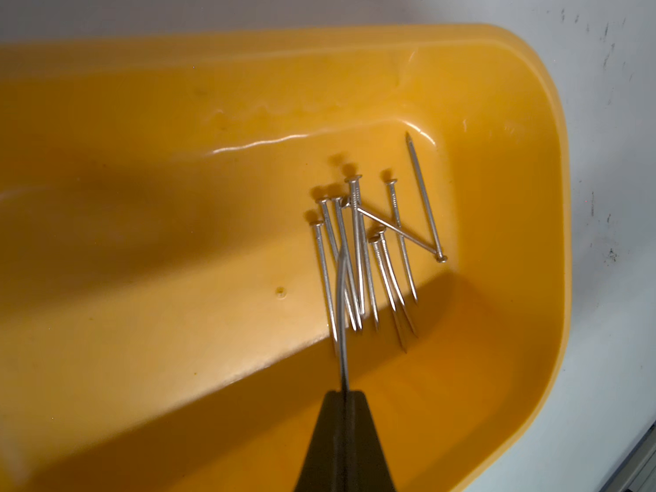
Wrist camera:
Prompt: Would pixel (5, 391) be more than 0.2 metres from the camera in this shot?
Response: No

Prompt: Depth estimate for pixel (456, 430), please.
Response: 0.141 metres

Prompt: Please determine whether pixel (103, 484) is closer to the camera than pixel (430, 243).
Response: Yes

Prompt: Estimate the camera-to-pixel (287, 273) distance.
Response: 0.146 metres

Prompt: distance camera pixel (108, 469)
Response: 0.131 metres

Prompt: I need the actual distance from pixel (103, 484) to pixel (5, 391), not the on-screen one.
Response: 0.051 metres

